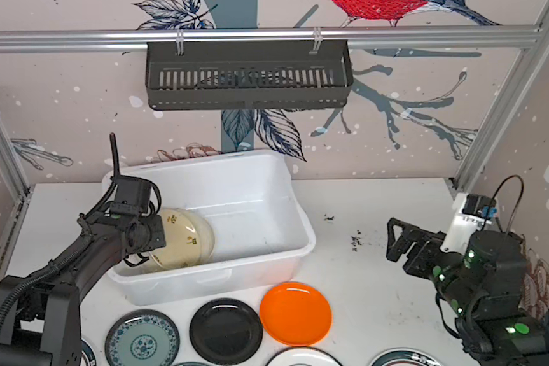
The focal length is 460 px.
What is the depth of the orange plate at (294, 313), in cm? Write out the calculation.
Physical size ≈ 15.5 cm
Opposite edges: (268, 287), (320, 339)
Apparent size = √((320 - 268)² + (339 - 287)²) = 74 px
Depth = focal length × physical size / apparent size = 460 × 15.5 / 74 = 96.4 cm
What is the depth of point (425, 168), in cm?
127.3
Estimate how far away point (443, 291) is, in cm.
65.8
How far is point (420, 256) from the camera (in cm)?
68.5
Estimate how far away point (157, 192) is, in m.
0.835
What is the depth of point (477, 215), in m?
0.651
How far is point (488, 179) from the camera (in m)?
1.197
